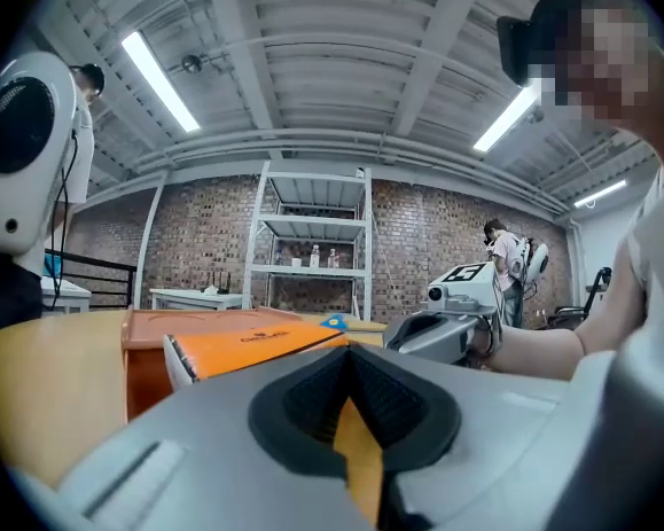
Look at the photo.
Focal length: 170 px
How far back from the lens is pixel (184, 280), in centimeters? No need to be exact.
about 189 centimeters
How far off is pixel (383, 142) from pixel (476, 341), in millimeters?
about 2265 millimeters
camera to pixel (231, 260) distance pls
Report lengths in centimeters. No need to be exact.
about 193 centimeters
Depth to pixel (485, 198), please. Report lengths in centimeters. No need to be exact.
about 222 centimeters
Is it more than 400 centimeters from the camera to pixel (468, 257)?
no
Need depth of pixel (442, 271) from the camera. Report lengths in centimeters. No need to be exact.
about 204 centimeters
